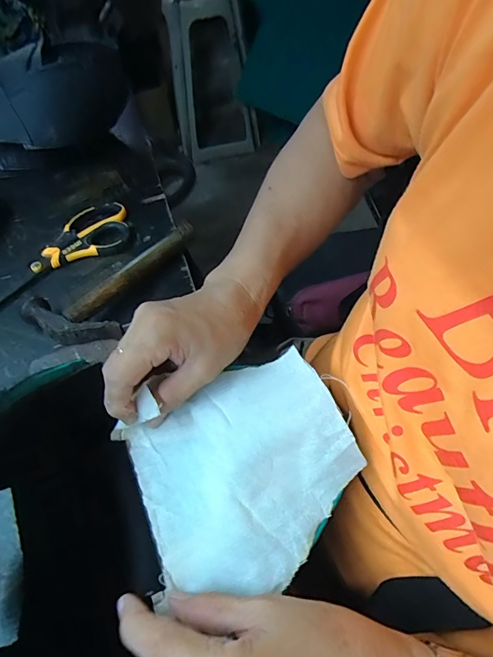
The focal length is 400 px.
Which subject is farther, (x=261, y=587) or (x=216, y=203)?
(x=216, y=203)

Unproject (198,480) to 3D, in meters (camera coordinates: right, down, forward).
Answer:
(-0.034, 0.107, 0.273)

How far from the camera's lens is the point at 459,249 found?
205 millimetres

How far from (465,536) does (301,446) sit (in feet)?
0.331

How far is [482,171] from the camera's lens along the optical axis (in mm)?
192

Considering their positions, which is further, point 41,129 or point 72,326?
point 41,129

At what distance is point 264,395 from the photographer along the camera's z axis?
0.280 m

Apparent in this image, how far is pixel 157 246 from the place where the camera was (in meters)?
0.413

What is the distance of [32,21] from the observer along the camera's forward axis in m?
1.495

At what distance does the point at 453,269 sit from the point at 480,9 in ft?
0.373

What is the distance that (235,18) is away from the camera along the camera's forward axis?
4.652 ft

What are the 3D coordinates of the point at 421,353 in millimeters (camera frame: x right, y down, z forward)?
(97, 15, 226)

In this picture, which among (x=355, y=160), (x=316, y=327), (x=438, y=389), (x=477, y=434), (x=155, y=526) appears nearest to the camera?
(x=477, y=434)

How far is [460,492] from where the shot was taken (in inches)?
8.10

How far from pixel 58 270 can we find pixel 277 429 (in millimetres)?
321

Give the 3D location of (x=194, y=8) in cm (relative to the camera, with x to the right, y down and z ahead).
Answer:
(-17.2, -103.1, 134.6)

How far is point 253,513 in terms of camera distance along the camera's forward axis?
0.783ft

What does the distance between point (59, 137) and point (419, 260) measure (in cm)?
48.4

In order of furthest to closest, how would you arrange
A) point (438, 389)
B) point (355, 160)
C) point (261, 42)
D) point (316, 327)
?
point (261, 42) > point (316, 327) > point (355, 160) > point (438, 389)

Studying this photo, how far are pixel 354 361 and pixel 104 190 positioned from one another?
1.317 ft

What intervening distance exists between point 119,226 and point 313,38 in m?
1.718

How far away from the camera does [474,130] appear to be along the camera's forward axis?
0.191 metres

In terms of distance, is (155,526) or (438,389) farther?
(155,526)
